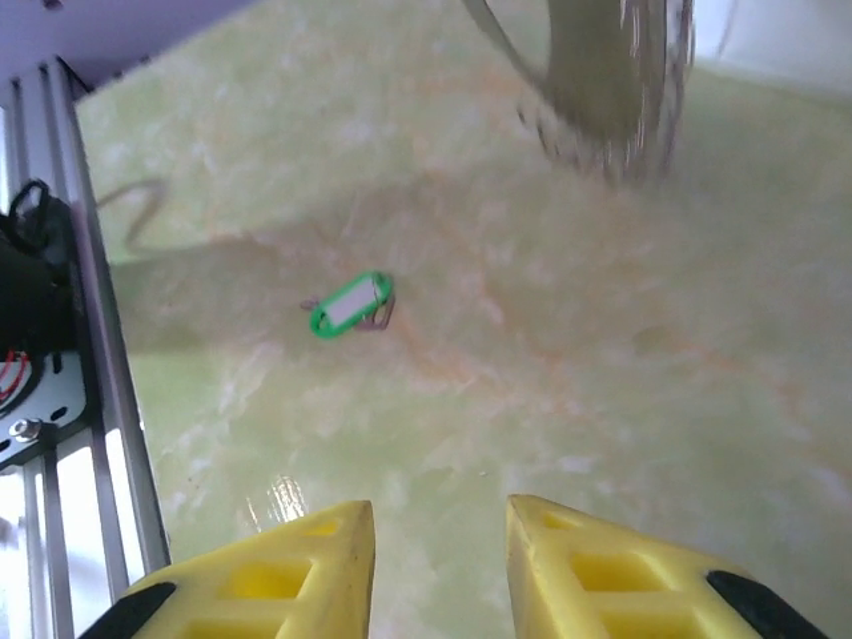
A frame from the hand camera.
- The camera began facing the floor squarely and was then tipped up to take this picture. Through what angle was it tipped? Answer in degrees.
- 31 degrees
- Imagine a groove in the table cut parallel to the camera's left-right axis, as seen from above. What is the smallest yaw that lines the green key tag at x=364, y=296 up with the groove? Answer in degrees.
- 31 degrees
